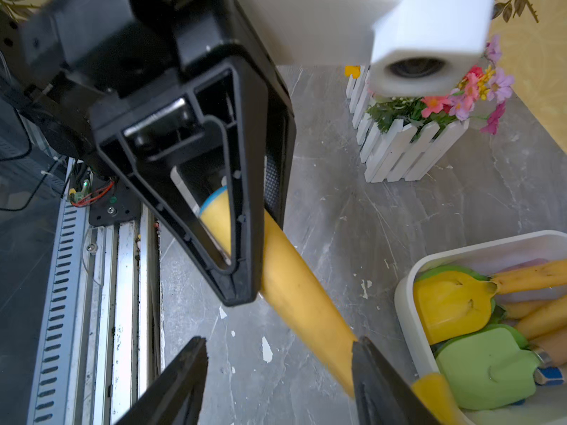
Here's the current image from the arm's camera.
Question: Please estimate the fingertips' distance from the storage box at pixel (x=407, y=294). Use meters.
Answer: 0.229 m

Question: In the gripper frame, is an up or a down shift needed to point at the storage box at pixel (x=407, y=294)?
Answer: down

